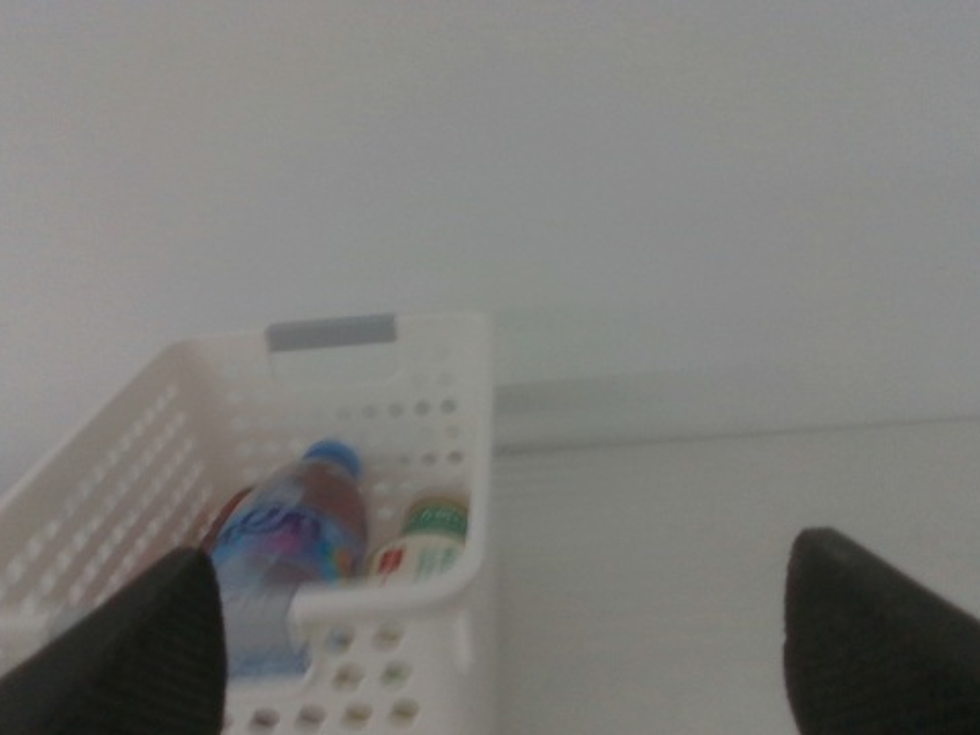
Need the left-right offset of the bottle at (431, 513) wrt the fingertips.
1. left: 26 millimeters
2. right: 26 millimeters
1
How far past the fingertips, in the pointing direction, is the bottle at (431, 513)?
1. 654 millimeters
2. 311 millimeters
2
